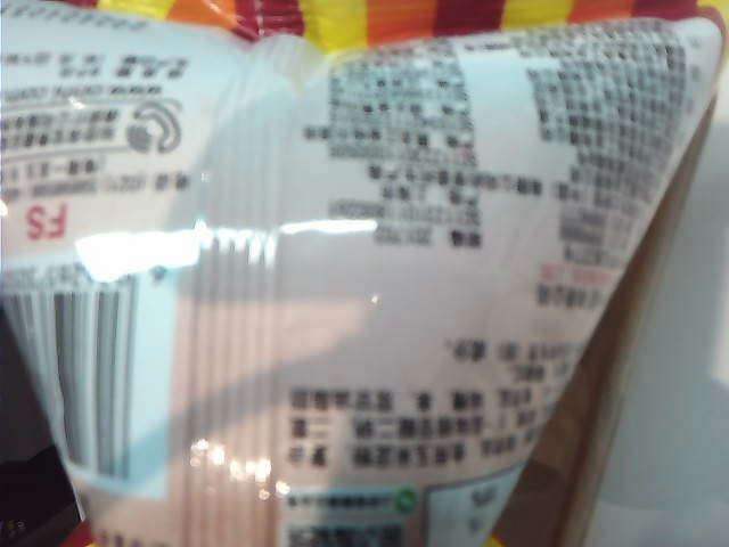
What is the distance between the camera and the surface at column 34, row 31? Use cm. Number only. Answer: 7.5
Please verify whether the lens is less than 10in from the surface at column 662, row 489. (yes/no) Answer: Yes.
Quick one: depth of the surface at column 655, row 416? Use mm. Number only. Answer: 152
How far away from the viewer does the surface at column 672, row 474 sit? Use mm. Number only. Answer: 151
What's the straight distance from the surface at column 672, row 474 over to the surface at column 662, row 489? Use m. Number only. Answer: 0.006
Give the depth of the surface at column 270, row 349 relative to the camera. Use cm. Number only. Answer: 5.6
